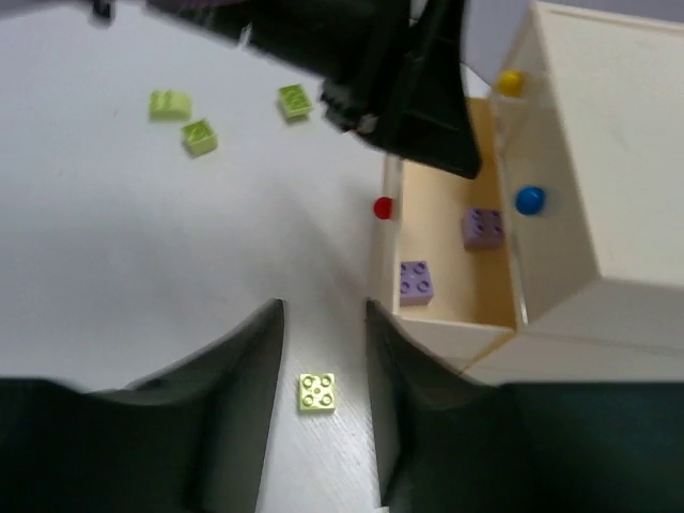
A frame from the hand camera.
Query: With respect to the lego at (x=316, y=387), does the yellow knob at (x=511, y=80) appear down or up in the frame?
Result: up
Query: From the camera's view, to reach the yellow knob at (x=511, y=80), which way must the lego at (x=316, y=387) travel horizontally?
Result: right
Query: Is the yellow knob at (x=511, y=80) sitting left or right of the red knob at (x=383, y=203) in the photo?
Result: right
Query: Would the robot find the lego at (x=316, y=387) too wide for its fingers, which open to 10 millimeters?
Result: Yep
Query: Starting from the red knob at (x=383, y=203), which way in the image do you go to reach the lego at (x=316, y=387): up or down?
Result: down
